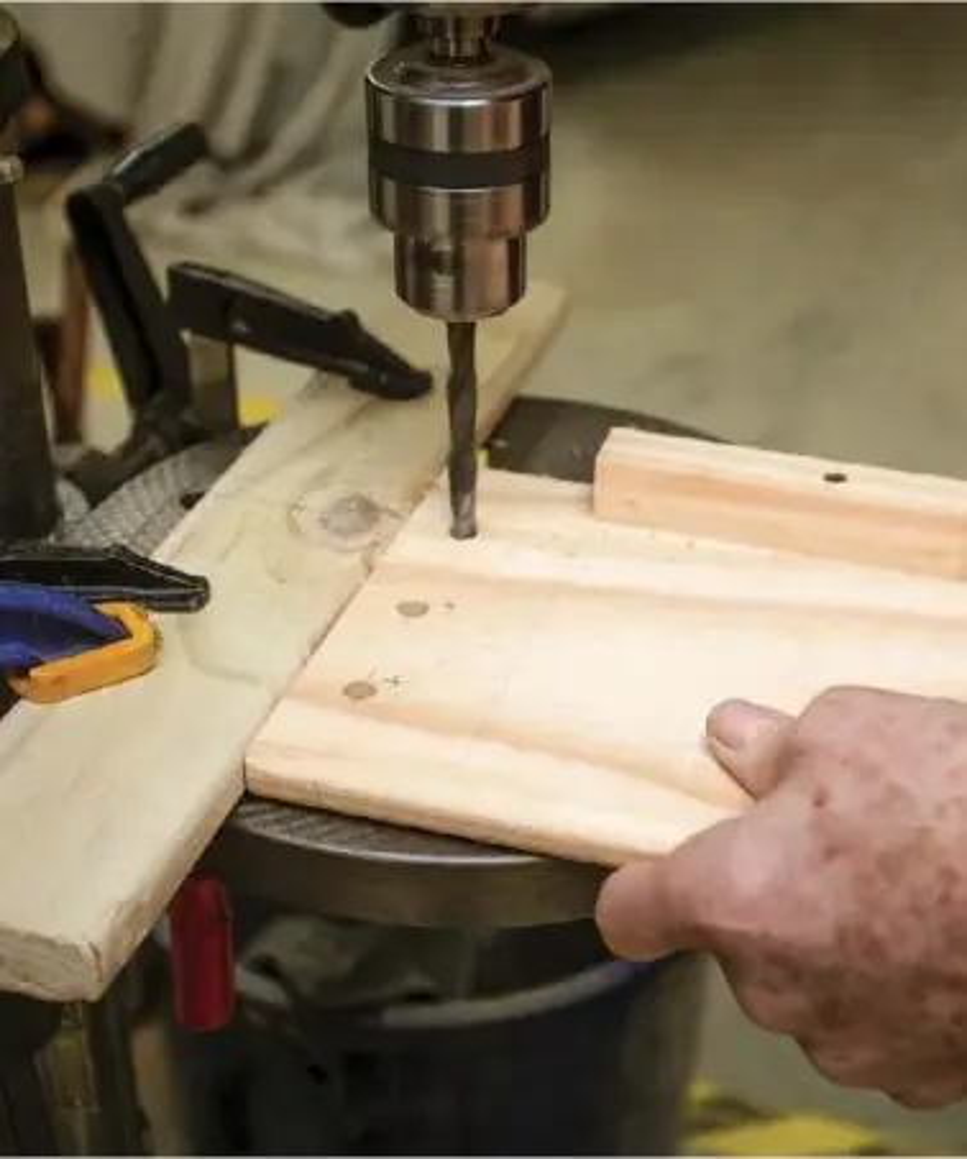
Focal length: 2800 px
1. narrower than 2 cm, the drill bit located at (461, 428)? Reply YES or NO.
YES
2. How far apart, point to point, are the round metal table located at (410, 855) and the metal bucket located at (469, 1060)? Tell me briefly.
42.3 cm
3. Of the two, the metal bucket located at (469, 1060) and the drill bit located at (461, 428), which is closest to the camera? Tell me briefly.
I'd say the drill bit.
